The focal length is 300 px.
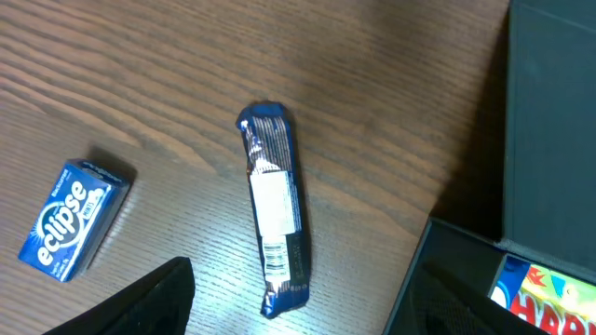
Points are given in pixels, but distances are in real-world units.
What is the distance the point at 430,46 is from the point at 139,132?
8.73 inches

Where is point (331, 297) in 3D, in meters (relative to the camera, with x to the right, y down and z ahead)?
(0.023, 0.097, 0.225)

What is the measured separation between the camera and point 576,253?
143mm

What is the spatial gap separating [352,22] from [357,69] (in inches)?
1.33

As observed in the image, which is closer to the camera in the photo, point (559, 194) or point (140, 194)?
point (559, 194)

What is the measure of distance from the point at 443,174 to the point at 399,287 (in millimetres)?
89

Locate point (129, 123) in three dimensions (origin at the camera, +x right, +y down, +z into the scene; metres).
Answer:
(-0.126, -0.033, 0.222)

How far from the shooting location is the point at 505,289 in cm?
17.9

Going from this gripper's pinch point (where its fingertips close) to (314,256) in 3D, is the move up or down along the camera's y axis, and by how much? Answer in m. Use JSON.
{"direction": "down", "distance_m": 0.032}

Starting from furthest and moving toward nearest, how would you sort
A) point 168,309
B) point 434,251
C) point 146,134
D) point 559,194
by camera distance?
point 146,134, point 434,251, point 559,194, point 168,309

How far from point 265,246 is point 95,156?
5.71 inches

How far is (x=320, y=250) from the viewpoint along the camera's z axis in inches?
8.79

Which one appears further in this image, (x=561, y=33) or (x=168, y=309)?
(x=561, y=33)

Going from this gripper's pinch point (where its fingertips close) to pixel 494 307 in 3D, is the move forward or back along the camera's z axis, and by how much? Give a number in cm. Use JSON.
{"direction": "back", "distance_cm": 3.2}

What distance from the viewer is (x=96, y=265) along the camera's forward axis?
8.91 inches

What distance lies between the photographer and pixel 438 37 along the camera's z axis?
0.711 feet

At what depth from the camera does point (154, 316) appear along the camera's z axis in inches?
2.89

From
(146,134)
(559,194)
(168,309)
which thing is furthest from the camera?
(146,134)

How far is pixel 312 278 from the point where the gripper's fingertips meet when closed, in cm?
13.8

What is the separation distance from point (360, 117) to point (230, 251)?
13.8cm

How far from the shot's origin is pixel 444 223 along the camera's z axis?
200 mm

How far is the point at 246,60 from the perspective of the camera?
0.719 ft

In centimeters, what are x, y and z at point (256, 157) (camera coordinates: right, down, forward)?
(-2.9, -0.7, 19.8)

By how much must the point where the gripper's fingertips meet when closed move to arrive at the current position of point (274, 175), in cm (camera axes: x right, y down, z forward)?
(-1.6, -2.9, 10.2)

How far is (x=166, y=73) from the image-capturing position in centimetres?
22.0

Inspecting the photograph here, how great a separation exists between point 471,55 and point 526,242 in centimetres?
14.0
